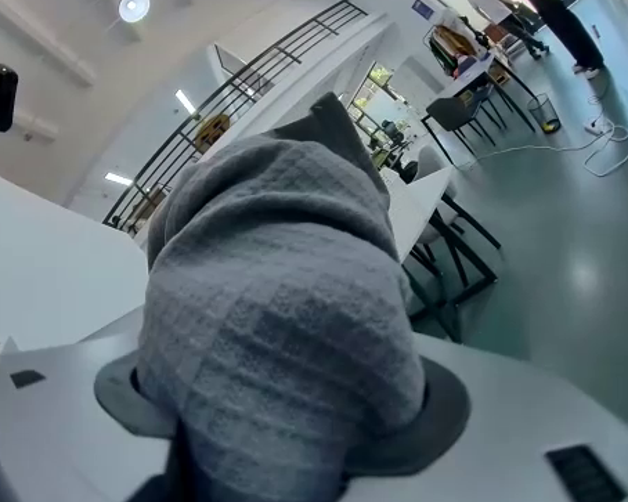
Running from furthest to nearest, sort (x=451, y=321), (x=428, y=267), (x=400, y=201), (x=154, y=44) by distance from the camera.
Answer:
1. (x=154, y=44)
2. (x=428, y=267)
3. (x=451, y=321)
4. (x=400, y=201)

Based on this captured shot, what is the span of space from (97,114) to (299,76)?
4553 millimetres

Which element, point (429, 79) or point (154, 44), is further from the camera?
point (429, 79)

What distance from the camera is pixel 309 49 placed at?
3.17m

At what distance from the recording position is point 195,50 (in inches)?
111.15

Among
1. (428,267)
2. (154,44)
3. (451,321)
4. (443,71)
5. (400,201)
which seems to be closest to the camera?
(400,201)

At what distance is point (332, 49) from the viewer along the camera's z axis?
301.9 cm

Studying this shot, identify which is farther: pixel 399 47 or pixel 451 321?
pixel 399 47

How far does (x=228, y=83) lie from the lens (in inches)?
118.21

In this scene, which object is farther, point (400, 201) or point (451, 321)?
point (451, 321)

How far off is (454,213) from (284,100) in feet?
11.01

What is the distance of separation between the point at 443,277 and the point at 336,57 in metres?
4.28

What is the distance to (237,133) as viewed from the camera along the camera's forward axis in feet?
9.73

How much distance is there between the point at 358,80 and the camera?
17.789 ft

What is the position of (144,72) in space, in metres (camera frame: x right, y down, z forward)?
(-3.556, -3.812, 2.554)

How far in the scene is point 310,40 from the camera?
3.17 m

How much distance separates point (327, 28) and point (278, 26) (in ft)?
3.65

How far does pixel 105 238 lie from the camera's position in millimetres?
1045

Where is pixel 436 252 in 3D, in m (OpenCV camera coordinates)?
(1.133, 0.036, 1.863)

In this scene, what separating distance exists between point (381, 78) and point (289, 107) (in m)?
4.21

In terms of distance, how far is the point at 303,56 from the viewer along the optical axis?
3.18 meters

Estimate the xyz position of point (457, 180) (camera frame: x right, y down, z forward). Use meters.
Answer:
(1.928, -0.859, 2.472)

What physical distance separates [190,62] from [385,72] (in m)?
5.46
